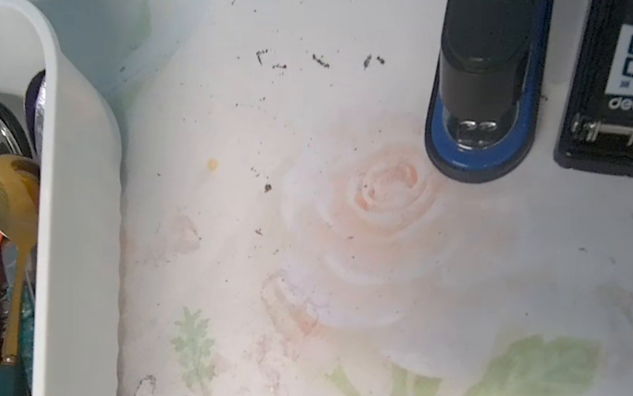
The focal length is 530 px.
(1) Can you tell me which is farther away, the spot at [561, 360] or the spot at [242, 201]?
Solution: The spot at [242, 201]
(2) Can you tell me which is farther away, the spot at [199, 5] or the spot at [186, 323]?
Solution: The spot at [199, 5]
(3) How far into the scene is the spot at [19, 221], counting from the camera in centimetres?
Solution: 24.7 centimeters
